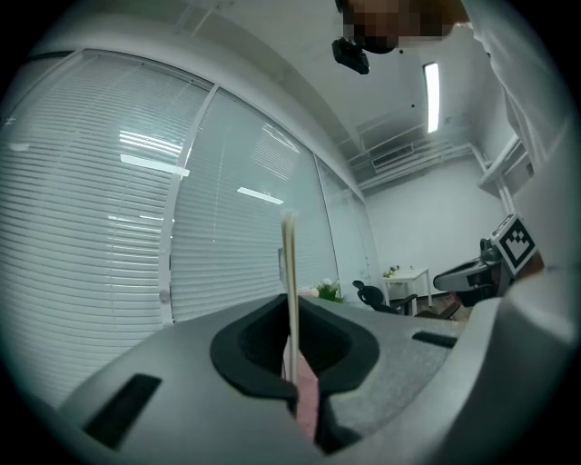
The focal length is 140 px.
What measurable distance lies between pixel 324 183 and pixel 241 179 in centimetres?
99.9

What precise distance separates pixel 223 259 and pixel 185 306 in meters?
0.203

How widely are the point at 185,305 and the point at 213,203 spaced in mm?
369

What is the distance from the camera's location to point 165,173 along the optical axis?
0.366 metres

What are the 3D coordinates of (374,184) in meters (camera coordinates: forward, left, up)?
(3.069, -2.179, 1.169)

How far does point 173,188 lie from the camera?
1.249 ft

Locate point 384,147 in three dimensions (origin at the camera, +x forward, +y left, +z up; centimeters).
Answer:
(252.0, -222.3, 193.8)

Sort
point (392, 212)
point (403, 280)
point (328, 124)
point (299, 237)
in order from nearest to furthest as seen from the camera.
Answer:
point (299, 237), point (403, 280), point (328, 124), point (392, 212)

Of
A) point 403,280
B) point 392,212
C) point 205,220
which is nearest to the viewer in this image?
point 205,220

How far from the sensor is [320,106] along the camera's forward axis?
5.950 ft

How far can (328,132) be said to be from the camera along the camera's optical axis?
231.5 cm

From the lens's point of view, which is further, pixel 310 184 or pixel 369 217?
pixel 369 217

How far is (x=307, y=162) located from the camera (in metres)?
1.224

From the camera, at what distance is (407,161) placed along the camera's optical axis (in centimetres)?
229.3

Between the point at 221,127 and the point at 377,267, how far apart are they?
9.907ft

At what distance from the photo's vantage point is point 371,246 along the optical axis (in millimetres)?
2401

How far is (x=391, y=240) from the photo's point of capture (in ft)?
8.838

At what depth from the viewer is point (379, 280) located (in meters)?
2.268

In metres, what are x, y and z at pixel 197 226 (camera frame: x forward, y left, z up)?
(0.423, 0.317, 0.014)

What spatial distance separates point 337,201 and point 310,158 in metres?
0.569

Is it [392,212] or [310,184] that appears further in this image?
[392,212]

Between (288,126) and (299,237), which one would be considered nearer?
(299,237)

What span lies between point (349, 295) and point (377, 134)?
10.341 ft
